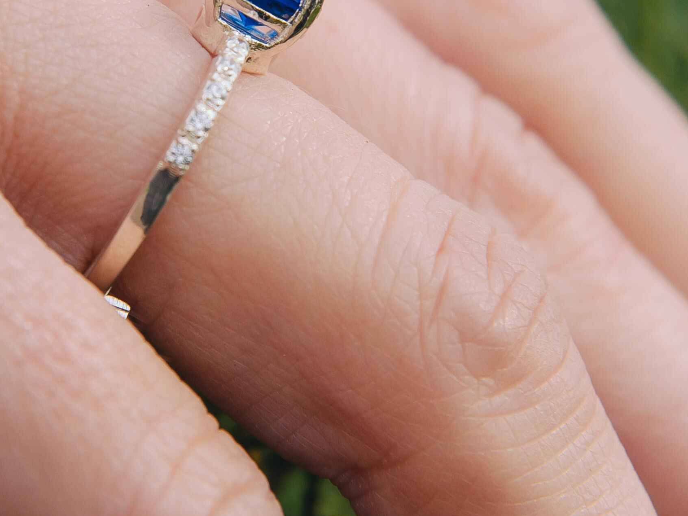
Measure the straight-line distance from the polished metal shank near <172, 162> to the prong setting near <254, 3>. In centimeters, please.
1.1
